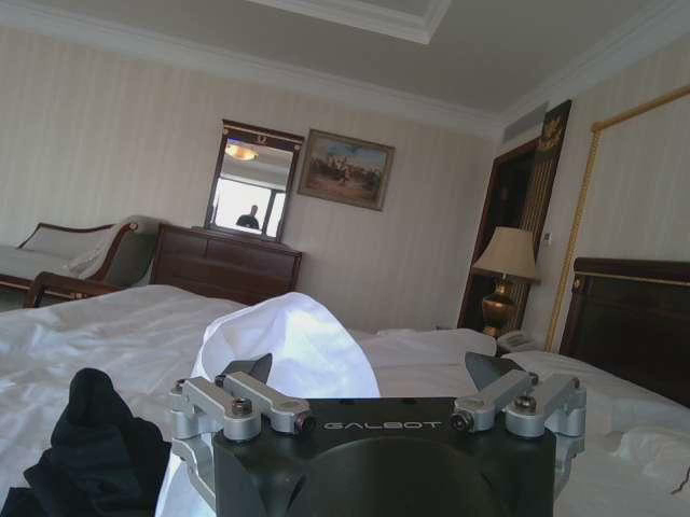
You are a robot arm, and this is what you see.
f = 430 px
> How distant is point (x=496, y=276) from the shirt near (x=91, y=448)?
Approximately 2.56 m.
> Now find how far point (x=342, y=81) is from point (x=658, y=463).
Around 3.53 m, point to point.
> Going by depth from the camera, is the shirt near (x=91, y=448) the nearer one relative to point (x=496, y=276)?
yes
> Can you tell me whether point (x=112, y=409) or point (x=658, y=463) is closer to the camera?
Closer: point (x=112, y=409)
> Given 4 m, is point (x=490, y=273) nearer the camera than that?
yes
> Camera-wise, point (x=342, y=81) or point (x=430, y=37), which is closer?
Looks like point (x=430, y=37).
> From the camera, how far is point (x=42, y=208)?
Roughly 3.61 m.
